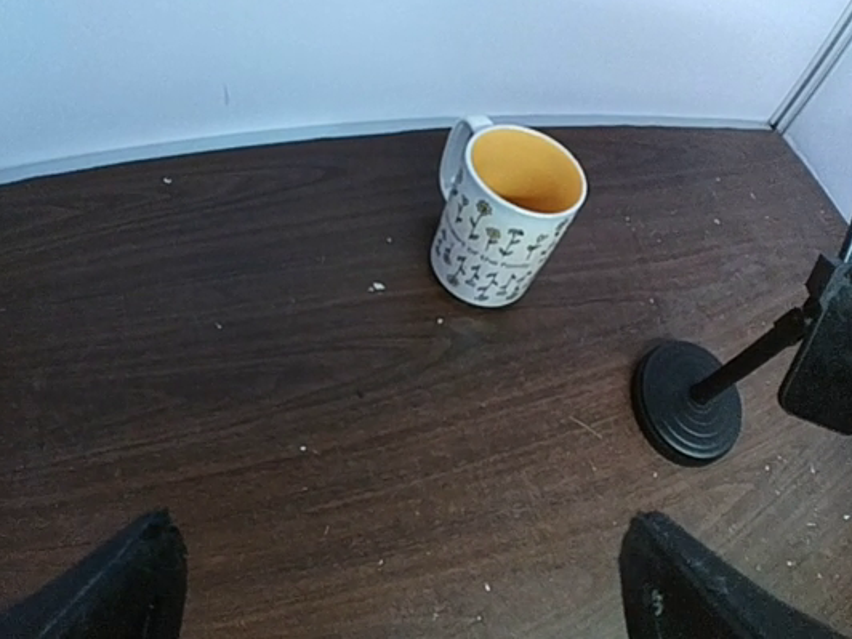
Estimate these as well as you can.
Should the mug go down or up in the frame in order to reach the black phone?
down
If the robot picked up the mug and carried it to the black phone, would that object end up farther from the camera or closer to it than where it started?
closer
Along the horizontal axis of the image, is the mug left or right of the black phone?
left
